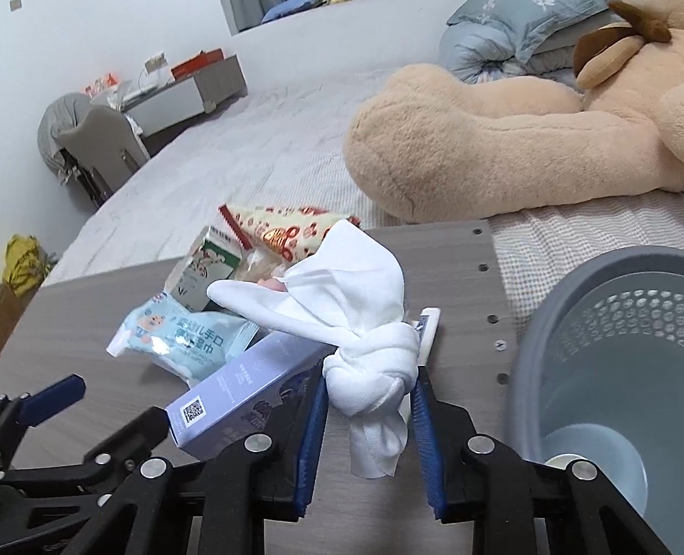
The range from the camera to the surface at (356, 294) is 4.5 inches.
The knotted white cloth at pixel (372, 383) appears at a camera distance of 4.0 inches.
The distance from the camera to the table at pixel (395, 534) is 5.4 inches.
The basket at pixel (534, 366) sits 6.1 inches from the camera.
The surface at (492, 354) appears at a camera distance of 7.7 inches.
Along the depth axis, the surface at (76, 215) lies beyond the surface at (542, 56) by 27.2 inches.
Measured from the camera, the surface at (258, 143) is 36.9 inches away.
